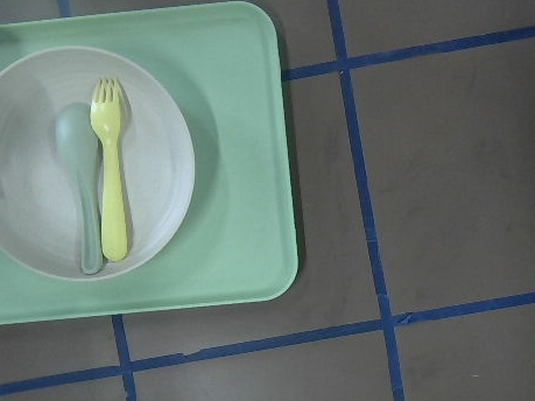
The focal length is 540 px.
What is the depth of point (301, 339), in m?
0.50
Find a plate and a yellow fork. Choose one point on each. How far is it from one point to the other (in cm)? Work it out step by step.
Plate: pixel (33, 218), depth: about 49.0 cm
Yellow fork: pixel (105, 101), depth: about 47.8 cm
Difference in the image plane: about 12.4 cm
Depth difference = 49.0 - 47.8 = 1.2 cm
Straight-line distance = sqrt(difference in the image plane^2 + depth difference^2) = sqrt(12.4^2 + 1.2^2) = 12.5 cm
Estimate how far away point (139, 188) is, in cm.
49.0
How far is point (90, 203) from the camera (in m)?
0.49
